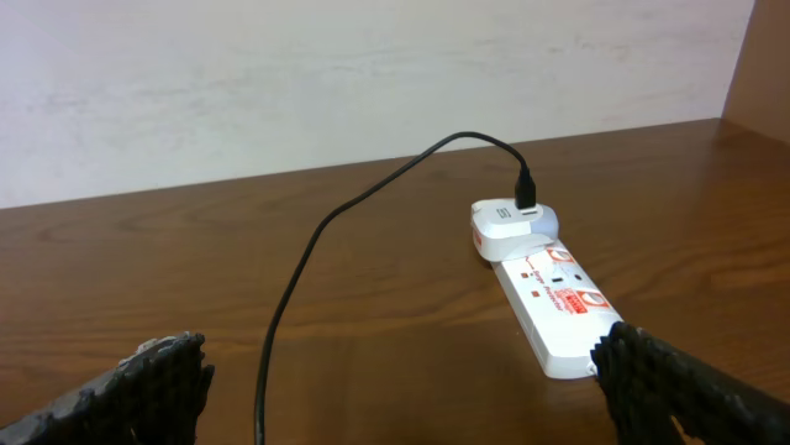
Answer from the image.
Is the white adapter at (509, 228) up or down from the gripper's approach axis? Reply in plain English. You'd move down.
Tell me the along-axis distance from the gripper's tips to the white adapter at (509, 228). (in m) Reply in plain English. The white adapter at (509, 228) is 0.242 m ahead.
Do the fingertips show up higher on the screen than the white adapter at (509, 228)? No.
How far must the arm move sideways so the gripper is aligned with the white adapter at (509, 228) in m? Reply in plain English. Maybe 0.100 m right.
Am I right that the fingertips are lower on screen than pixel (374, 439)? No.
